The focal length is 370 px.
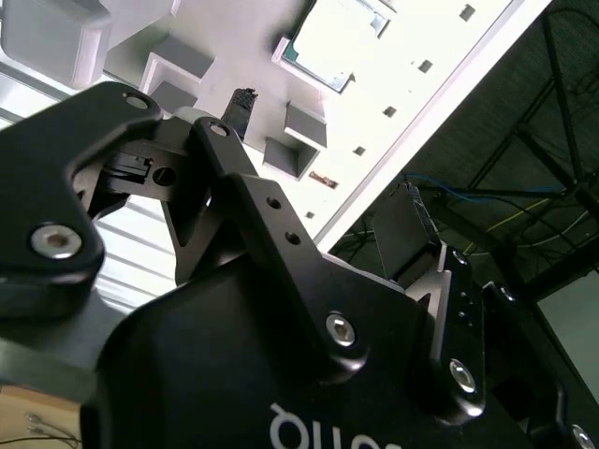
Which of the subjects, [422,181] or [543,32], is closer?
[543,32]

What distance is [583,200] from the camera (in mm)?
1022

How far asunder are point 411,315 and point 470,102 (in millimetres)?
1183

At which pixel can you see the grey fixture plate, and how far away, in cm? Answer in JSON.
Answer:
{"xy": [373, 104], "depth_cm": 28.2}

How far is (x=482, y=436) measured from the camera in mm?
76

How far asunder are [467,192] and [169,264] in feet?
3.492

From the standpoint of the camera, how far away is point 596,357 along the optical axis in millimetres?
1069

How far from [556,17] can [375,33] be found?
1.046 meters

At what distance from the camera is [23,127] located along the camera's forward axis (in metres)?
0.073

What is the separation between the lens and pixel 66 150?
0.074 m

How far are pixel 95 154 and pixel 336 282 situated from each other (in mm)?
58

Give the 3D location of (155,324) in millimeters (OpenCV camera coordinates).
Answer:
(-23, 17, 61)

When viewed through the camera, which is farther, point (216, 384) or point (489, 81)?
point (489, 81)

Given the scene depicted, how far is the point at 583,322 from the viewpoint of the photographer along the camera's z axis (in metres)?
1.097

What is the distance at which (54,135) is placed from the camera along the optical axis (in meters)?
0.075

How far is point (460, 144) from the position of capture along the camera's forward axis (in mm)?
1188

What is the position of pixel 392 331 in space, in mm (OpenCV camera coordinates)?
(22, 25, 87)

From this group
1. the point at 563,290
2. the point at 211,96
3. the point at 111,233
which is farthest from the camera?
the point at 563,290
